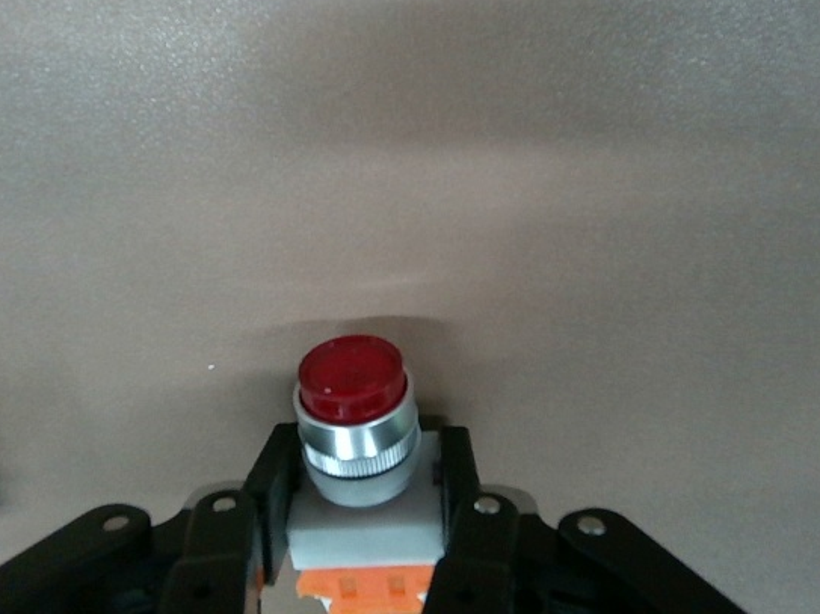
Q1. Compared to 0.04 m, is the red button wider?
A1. no

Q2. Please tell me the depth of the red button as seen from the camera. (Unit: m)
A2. 0.129 m

